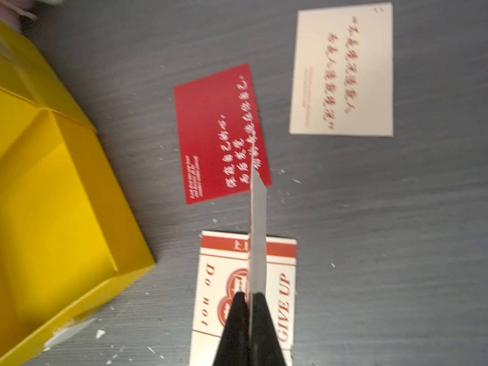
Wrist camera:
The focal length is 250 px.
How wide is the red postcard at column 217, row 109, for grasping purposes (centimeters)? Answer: 9.8 cm
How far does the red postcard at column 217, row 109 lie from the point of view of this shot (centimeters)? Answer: Close to 29.1 cm.
